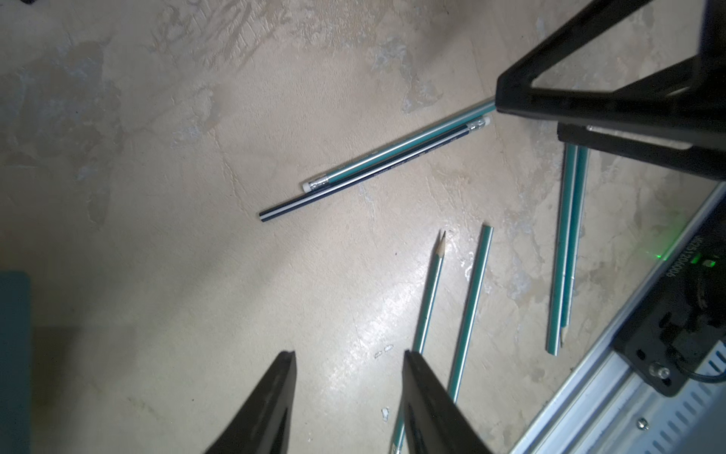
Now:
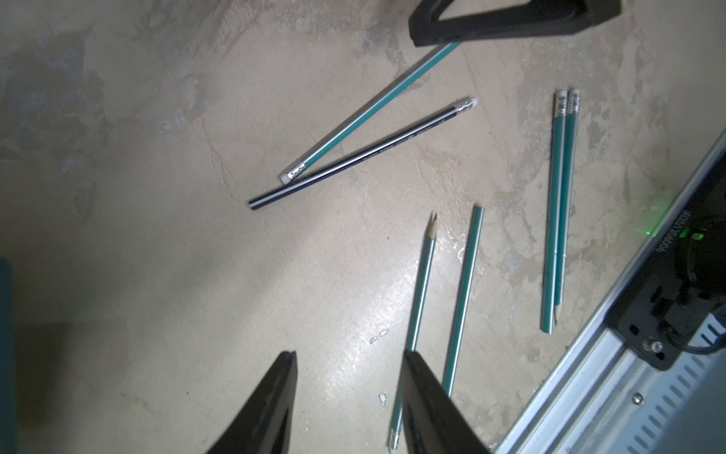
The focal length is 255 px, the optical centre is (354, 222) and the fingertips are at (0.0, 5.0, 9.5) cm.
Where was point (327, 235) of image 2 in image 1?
[335, 249]
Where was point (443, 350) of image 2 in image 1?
[447, 367]
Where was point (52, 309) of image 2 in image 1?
[64, 313]
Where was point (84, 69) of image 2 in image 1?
[102, 78]
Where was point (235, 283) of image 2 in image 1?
[243, 294]
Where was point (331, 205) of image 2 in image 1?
[340, 219]
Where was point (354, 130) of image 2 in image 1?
[366, 145]
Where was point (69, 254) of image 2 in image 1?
[82, 260]
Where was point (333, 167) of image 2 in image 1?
[343, 182]
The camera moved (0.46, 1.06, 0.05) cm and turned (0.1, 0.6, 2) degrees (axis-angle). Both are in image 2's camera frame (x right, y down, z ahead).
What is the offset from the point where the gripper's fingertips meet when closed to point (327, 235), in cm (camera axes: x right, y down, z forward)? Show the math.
In image 1: (335, 249)
Lens distortion: small
Without the rotation = (335, 249) rotated by (-0.1, -0.6, -2) degrees = (333, 250)
Parallax in y = 250 - 235 = 15 px
Pixels from centre = 250 - 222 = 28 px
Depth = (focal length * move down - pixels from centre * move ahead) / parallax = (255 * 1.06 - 28 * 0.05) / 15 = (270.3 - 1.4) / 15 = 268.9 / 15 = 17.9 cm
Right of the camera = (x - centre x) * depth / focal length = (327 - 354) * 17.9 / 255 = -1.9 cm
Down from the camera = (y - centre y) * depth / focal length = (235 - 222) * 17.9 / 255 = 0.9 cm
Offset = (right, down, depth) - fingertips = (-1.9, 0.9, 17.9) - (0.0, 5.0, 9.5) = (-1.9, -4.1, 8.4) cm
Between the fingers? no
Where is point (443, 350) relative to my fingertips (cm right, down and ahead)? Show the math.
In image 1: (447, 367)
Lens distortion: small, but non-square pixels can throw off triangulation
Depth ~ 20.7 cm
Right of the camera ~ 7.2 cm
Down from the camera ~ 9.8 cm
Offset = (right, down, depth) - fingertips = (7.2, 9.8, 20.7) - (0.0, 5.0, 9.5) = (7.2, 4.8, 11.2) cm
Between the fingers? no
